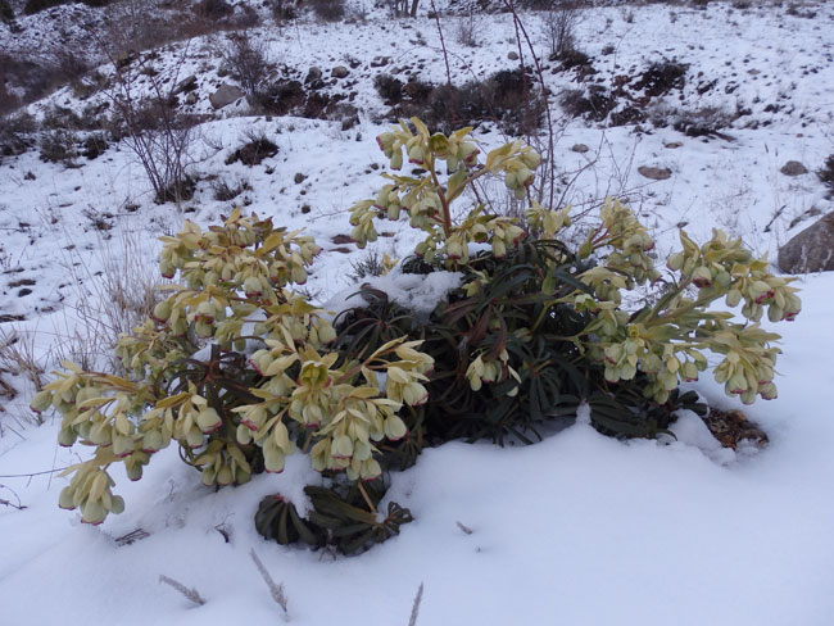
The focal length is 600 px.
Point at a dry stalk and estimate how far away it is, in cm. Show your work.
Pixel: (271, 585)
Endpoints: (252, 550), (289, 620)
Size in the image = √((289 − 252)² + (620 − 550)²) = 79 px
Real size ≈ 6.9 cm
Distance from the camera = focal length × real size ÷ size in the image = 600 × 6.9 ÷ 79 = 52.4 cm
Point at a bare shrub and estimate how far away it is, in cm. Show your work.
Pixel: (157, 127)
Endpoints: (134, 62), (181, 202)
Size in the image = √((181 − 134)² + (202 − 62)²) = 148 px
Real size ≈ 78.1 cm
Distance from the camera = focal length × real size ÷ size in the image = 600 × 78.1 ÷ 148 = 316.6 cm
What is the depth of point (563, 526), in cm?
61.6
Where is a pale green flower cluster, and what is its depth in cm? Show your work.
Pixel: (217, 386)
Endpoints: (36, 409), (417, 344)
Size in the image = √((417 − 36)² + (409 − 344)²) = 387 px
Real size ≈ 39.5 cm
Distance from the camera = focal length × real size ÷ size in the image = 600 × 39.5 ÷ 387 = 61.2 cm
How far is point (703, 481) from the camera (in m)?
0.664
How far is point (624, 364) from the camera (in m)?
0.631
